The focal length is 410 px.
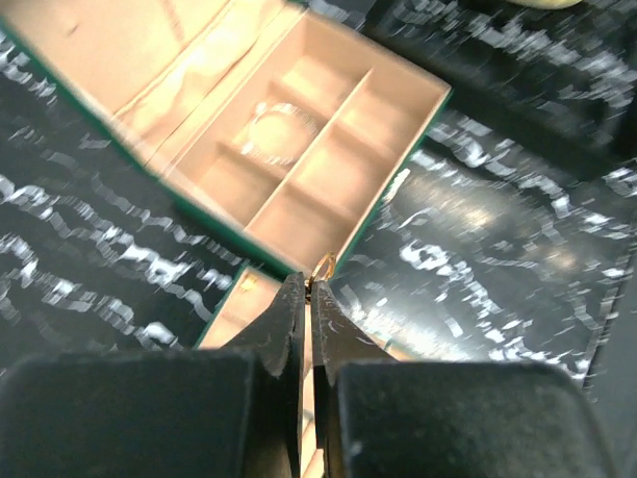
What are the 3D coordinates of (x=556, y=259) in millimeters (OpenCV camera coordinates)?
(240, 21, 407)

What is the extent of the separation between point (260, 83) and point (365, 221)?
17.8 centimetres

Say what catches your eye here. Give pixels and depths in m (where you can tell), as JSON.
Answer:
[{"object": "small gold ring", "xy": [325, 267]}, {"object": "open green box", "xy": [399, 161], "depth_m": 0.361}]

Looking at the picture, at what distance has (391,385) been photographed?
0.03 metres

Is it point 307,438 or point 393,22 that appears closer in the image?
point 307,438

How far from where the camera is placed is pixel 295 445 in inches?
2.64

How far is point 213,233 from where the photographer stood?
39.8 centimetres

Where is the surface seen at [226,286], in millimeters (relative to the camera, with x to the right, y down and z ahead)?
(-87, 45, 384)

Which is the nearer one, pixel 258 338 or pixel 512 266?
pixel 258 338

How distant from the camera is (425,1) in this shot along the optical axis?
490 millimetres

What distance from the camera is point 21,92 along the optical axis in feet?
1.42

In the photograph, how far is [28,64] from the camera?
44.3 centimetres

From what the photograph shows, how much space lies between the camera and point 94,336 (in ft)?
1.20

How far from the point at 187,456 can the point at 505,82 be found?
526 millimetres

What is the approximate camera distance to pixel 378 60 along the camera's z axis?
39.9 cm

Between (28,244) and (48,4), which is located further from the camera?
(28,244)

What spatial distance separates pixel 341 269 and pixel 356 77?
21.0cm

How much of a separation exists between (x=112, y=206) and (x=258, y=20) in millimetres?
230
